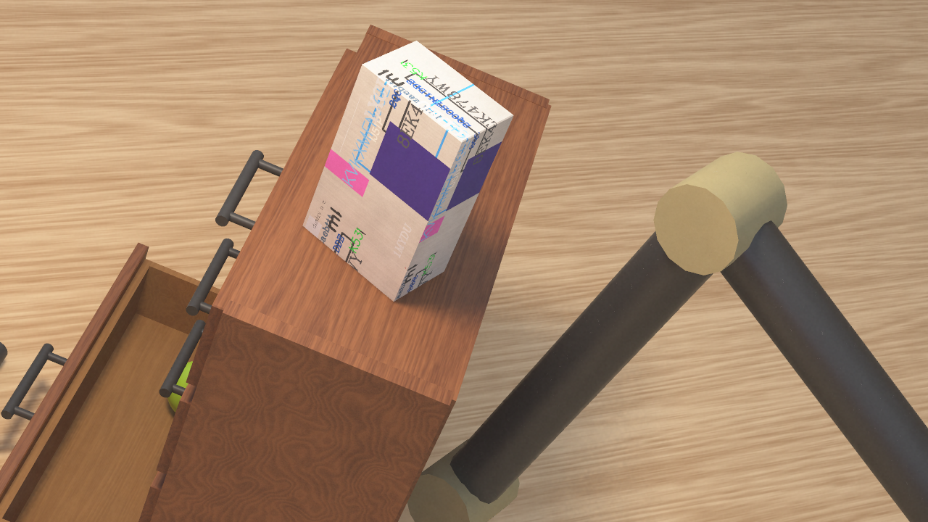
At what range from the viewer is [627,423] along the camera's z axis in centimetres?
203.5

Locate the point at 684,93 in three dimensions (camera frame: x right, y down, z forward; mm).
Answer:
(321, -245, 2607)

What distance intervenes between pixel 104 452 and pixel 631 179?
3.060 ft

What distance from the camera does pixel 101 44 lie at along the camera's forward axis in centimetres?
222.7

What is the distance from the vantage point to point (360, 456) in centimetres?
136.1

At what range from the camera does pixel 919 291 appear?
2.432 metres

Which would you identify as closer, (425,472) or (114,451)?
(425,472)

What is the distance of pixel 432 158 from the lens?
1.297 metres

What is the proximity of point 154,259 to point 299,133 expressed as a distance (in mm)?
330

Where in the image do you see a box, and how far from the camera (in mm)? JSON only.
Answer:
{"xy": [405, 168], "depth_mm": 1317}

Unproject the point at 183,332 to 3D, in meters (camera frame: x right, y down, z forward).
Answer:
(-0.295, 0.075, 1.879)

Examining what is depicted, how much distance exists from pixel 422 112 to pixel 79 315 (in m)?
0.714

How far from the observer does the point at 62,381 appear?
1.658 m

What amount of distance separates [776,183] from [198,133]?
0.978 metres

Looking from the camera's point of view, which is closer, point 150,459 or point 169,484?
point 169,484

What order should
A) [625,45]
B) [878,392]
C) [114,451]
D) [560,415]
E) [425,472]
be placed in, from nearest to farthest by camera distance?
[878,392], [560,415], [425,472], [114,451], [625,45]

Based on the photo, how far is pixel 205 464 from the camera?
1401 millimetres

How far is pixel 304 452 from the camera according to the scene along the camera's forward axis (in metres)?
1.371
